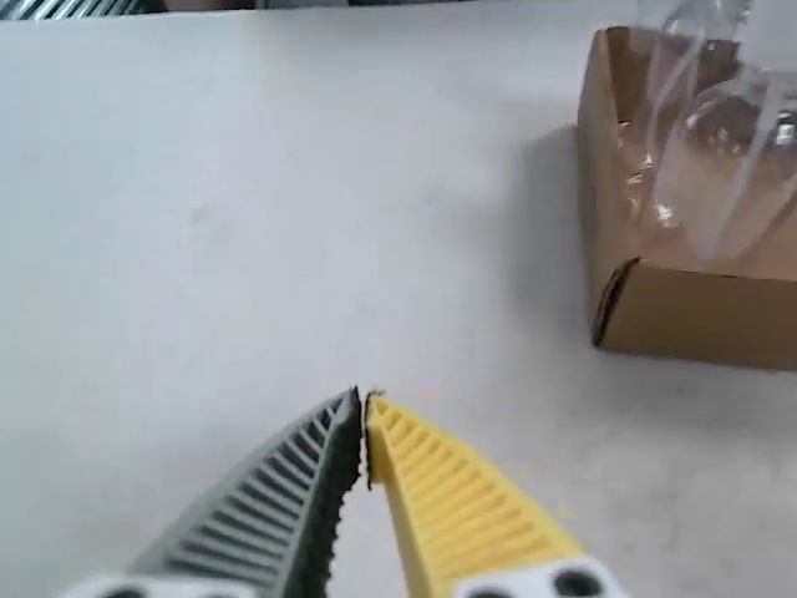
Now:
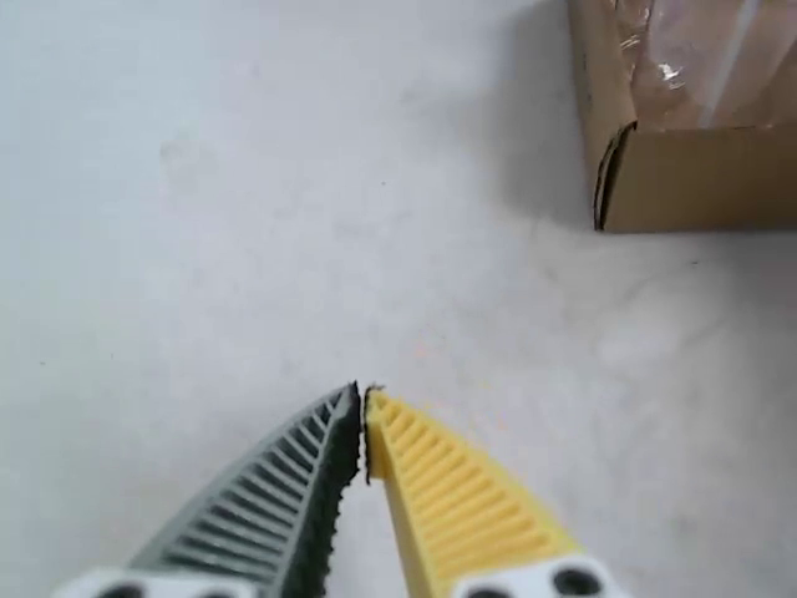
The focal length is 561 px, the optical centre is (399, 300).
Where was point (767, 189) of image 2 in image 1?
[753, 330]
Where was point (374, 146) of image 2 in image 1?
[393, 240]
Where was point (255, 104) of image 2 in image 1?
[286, 186]
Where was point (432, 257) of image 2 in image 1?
[439, 351]
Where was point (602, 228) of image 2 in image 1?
[600, 343]
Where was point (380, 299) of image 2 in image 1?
[386, 386]
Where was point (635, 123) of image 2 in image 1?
[638, 258]
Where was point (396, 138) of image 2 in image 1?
[415, 236]
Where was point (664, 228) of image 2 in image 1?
[657, 352]
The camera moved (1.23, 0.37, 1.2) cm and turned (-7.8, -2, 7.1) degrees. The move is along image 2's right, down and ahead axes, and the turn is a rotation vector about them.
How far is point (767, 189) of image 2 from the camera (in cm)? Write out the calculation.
Match in image 1: (753, 330)
Lens distortion: small
With the camera's turn undone = (753, 330) rotated by (7.8, 2, -7.1) degrees = (780, 207)
Shift in y = 207 − 189 = 18 px
Pixels from centre = 207 − 300 = -93 px
Depth = (focal length × move down − pixels from centre × move ahead) ÷ shift = (561 × 0.37 − (-93) × 1.2) ÷ 18 = (207.57 − (-111.6)) ÷ 18 = 319.17 ÷ 18 = 17.7 cm
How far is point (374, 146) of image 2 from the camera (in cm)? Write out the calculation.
Match in image 1: (393, 240)
Lens distortion: small
With the camera's turn undone = (393, 240) rotated by (7.8, 2, -7.1) degrees = (400, 161)
Shift in x = 400 − 374 = 26 px
Pixels from centre = 400 − 399 = 1 px
Depth = (focal length × move right − pixels from centre × move ahead) ÷ shift = (561 × 1.23 − 1 × 1.2) ÷ 26 = (690.03 − 1.2) ÷ 26 = 688.83 ÷ 26 = 26.5 cm
